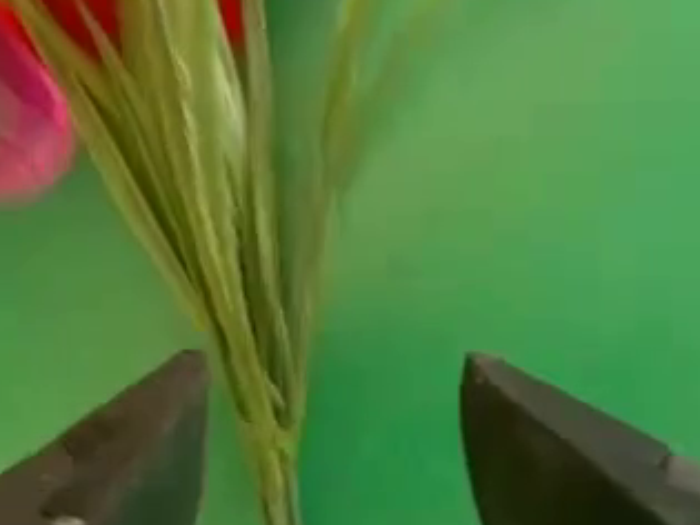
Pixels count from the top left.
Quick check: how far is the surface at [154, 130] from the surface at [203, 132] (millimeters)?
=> 10 mm
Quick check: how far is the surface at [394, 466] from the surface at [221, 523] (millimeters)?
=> 44 mm
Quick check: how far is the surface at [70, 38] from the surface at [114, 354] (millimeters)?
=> 75 mm
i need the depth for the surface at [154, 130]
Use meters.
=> I'd estimate 0.143 m.
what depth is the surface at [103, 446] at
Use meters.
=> I'd say 0.070 m.
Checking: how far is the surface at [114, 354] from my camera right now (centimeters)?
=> About 17.2 cm from the camera.
